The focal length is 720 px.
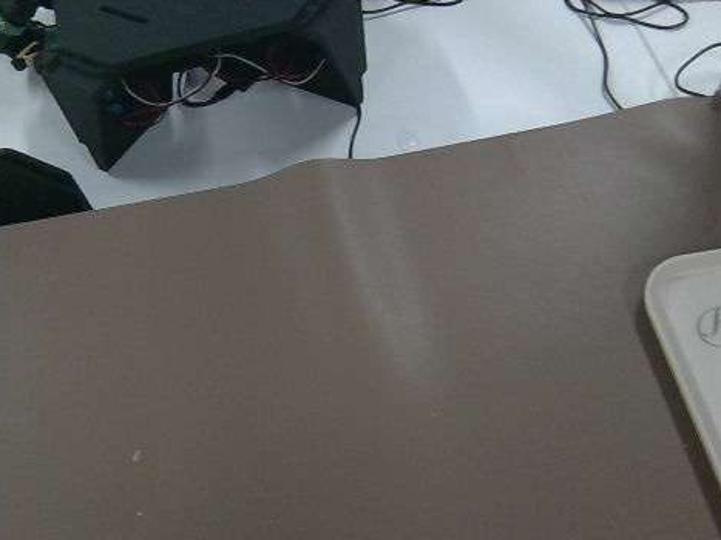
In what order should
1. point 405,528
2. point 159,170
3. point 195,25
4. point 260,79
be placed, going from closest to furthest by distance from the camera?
1. point 405,528
2. point 195,25
3. point 159,170
4. point 260,79

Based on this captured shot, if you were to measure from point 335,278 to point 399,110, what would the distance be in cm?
28.3

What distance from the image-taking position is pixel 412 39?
0.78 meters

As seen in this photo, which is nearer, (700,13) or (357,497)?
(357,497)

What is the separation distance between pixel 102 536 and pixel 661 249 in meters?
0.41

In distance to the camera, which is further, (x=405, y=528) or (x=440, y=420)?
(x=440, y=420)

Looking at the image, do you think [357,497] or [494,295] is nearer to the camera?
[357,497]

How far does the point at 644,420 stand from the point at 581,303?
86 millimetres

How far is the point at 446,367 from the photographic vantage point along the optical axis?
0.46 meters

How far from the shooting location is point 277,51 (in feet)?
2.22

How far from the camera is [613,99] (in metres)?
0.72

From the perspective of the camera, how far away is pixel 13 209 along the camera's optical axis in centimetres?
56.5

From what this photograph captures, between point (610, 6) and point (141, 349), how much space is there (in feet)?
2.00

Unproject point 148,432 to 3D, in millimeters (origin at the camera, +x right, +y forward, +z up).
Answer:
(-136, 452, -105)

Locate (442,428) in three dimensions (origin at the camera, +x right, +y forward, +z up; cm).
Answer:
(5.1, 44.3, -9.8)

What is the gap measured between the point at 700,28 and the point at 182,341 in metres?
0.62

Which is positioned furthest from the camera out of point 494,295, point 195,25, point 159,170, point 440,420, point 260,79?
point 260,79

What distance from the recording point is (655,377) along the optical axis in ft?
1.49

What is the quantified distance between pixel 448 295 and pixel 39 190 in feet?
1.06

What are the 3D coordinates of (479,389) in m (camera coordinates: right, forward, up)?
(0.075, 0.455, -0.076)

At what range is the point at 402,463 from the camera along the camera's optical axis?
43.2cm

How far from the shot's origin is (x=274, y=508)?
42.2 centimetres

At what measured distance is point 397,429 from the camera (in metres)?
0.44
